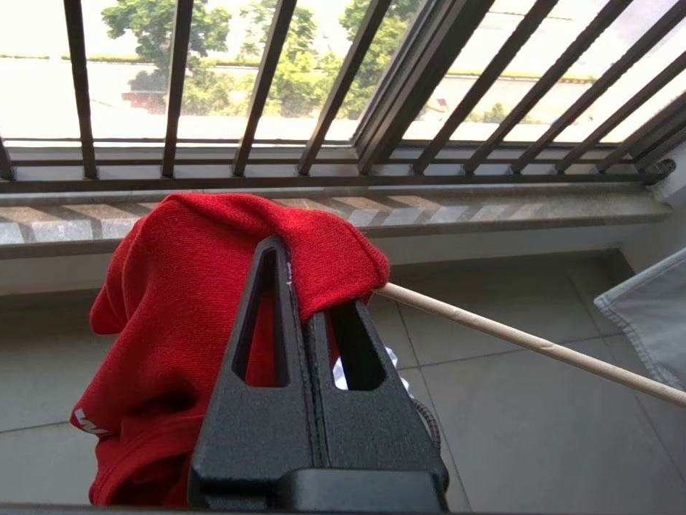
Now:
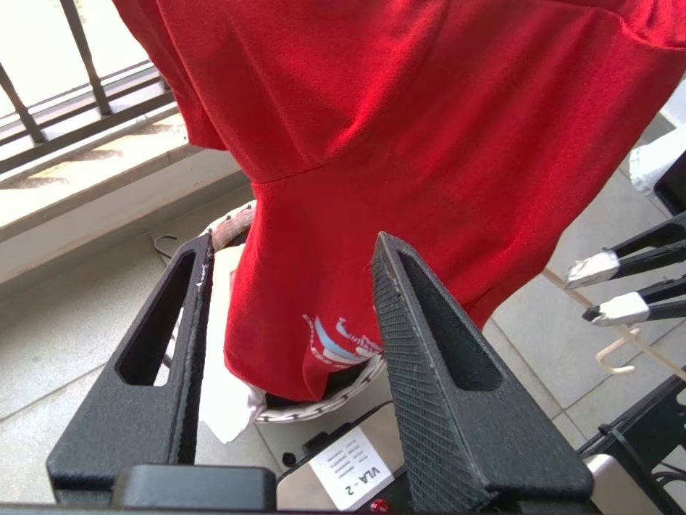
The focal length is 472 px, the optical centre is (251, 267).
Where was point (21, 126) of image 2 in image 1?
[78, 155]
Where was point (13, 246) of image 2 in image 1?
[14, 267]
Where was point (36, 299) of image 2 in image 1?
[12, 326]
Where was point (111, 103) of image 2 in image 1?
[174, 167]
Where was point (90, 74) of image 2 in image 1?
[168, 134]
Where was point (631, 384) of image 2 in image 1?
out of view
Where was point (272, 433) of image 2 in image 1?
out of view
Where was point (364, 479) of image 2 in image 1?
out of view
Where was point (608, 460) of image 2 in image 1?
out of view
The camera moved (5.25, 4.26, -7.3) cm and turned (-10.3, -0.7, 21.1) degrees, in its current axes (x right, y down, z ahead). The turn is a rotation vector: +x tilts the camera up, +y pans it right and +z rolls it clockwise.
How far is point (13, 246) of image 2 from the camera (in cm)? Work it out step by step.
In image 1: (14, 267)
Lens distortion: small
With the camera's turn undone = (14, 267) rotated by (10.3, 0.7, -21.1) degrees = (22, 268)
Shift in y = 268 − 246 = 22 px
Pixels from centre = 268 − 267 = 1 px
Depth = (focal length × move down − pixels from centre × move ahead) ÷ shift = (472 × 4.26 − 1 × (-7.3)) ÷ 22 = (2010.72 − (-7.3)) ÷ 22 = 2018.02 ÷ 22 = 91.7 cm
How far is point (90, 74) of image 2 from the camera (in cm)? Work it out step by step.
In image 1: (168, 134)
Lens distortion: small
With the camera's turn undone = (168, 134) rotated by (10.3, 0.7, -21.1) degrees = (108, 81)
Shift in x = 108 − 90 = 18 px
Pixels from centre = 108 − 251 = -143 px
Depth = (focal length × move right − pixels from centre × move ahead) ÷ shift = (472 × 5.25 − (-143) × (-7.3)) ÷ 18 = (2478 − 1043.9) ÷ 18 = 1434.1 ÷ 18 = 79.7 cm
